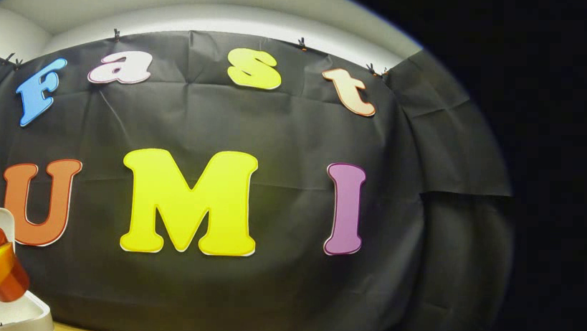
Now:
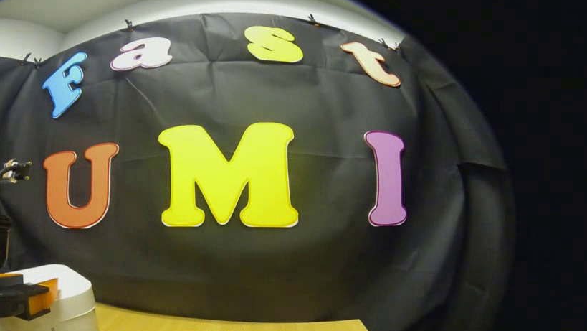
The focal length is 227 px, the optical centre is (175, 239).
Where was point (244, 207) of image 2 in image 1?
[203, 236]
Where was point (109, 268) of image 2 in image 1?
[65, 289]
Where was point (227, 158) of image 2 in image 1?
[190, 185]
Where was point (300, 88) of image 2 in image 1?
[271, 117]
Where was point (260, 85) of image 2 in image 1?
[232, 112]
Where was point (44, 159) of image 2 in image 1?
[5, 169]
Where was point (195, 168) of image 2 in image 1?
[157, 193]
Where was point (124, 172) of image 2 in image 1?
[85, 192]
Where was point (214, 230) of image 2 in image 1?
[172, 257]
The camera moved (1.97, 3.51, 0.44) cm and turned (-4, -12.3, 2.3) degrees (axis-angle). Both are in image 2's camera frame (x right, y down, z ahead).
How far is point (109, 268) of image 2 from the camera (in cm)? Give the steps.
Same point in image 1: (65, 289)
Lens distortion: too large to triangulate
Depth ~ 76.0 cm
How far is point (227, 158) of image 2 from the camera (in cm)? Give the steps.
Same point in image 1: (190, 185)
Lens distortion: too large to triangulate
Depth ~ 57.9 cm
